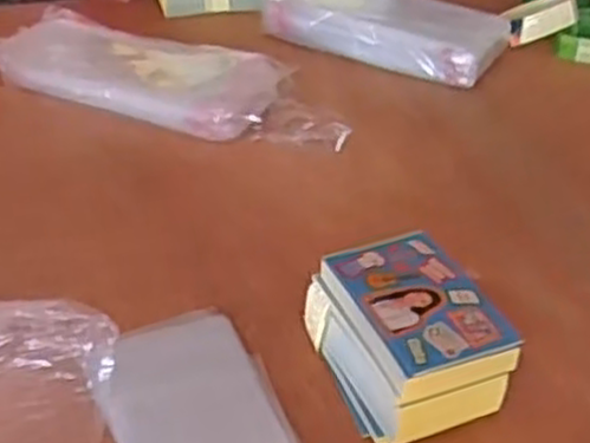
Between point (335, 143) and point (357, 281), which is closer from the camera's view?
point (357, 281)

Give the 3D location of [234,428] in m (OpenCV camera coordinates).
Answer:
(-0.029, 0.099, 0.430)

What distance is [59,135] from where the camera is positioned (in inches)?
26.27

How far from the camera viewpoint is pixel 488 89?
28.86 inches

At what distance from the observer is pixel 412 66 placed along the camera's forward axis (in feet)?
2.451

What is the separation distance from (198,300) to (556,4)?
46.3cm

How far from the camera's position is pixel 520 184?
2.022 feet

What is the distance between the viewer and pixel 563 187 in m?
0.618

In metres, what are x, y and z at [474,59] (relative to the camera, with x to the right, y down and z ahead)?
(0.144, -0.130, 0.723)

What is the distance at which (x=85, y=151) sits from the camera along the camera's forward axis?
652mm

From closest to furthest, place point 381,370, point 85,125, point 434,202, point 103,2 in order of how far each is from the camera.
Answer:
point 381,370
point 434,202
point 85,125
point 103,2

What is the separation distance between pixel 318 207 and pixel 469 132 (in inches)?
5.84

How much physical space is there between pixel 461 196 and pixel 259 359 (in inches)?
8.16

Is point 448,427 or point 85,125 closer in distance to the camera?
point 448,427

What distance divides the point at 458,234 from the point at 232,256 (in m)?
0.143

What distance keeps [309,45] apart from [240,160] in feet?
0.658

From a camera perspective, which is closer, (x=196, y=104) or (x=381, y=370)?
(x=381, y=370)

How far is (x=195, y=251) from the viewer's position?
1.822 feet

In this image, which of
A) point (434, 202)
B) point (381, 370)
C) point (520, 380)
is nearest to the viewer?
point (381, 370)

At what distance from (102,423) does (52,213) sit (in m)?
0.204

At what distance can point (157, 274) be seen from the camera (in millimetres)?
537

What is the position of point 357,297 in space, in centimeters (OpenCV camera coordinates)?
(3.0, 3.6, 43.2)

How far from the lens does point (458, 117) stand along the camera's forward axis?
68.3 centimetres
